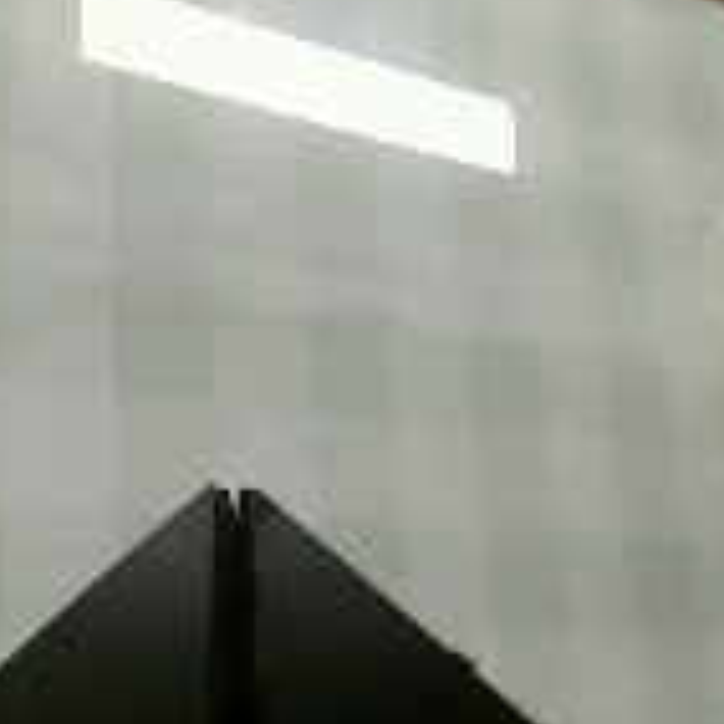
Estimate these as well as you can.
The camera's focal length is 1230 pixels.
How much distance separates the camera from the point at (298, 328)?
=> 44.8 centimeters
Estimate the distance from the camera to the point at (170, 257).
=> 42.3 centimeters
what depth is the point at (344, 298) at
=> 46.4 centimeters
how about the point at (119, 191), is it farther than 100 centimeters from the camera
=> no
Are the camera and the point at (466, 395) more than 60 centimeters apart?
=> no
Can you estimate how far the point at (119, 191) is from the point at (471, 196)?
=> 16.4 centimeters
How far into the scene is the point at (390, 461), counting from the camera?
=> 45.6 centimeters
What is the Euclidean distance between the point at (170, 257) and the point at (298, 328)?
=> 5.5 centimeters
